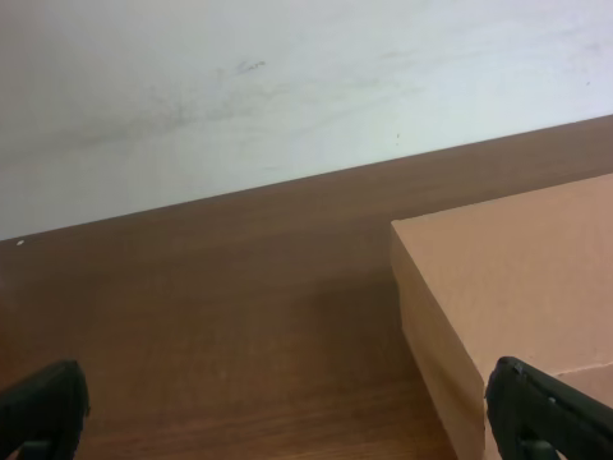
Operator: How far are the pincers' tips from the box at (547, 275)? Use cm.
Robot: 17.8 cm.
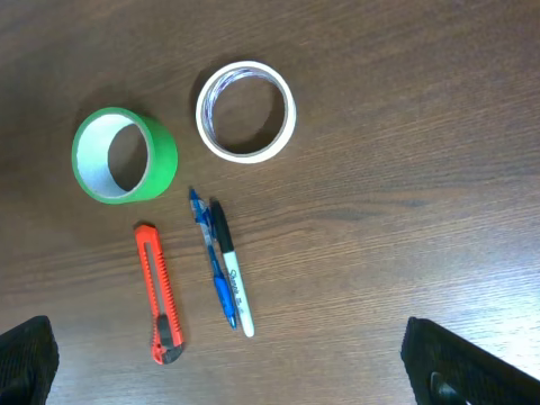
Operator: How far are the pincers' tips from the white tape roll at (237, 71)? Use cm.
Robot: 29.1 cm.
